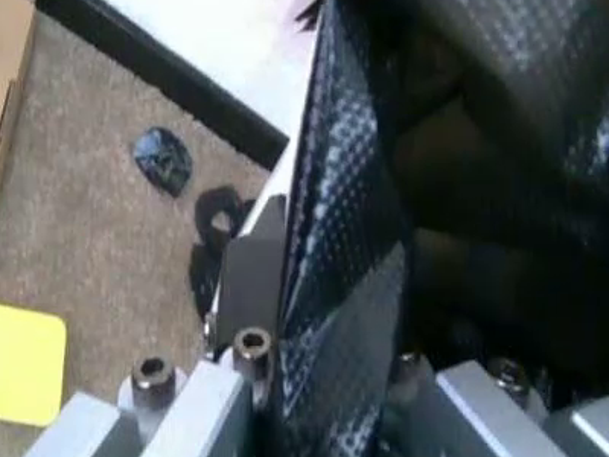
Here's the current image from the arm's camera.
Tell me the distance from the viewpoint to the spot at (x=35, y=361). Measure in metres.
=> 0.382
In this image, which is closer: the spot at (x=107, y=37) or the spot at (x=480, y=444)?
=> spot at (x=480, y=444)
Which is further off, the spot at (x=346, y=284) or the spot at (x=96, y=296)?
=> spot at (x=96, y=296)
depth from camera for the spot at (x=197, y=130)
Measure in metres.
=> 0.558
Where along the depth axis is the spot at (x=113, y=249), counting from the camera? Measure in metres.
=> 0.471
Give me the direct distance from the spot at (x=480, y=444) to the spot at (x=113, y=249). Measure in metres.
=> 0.449
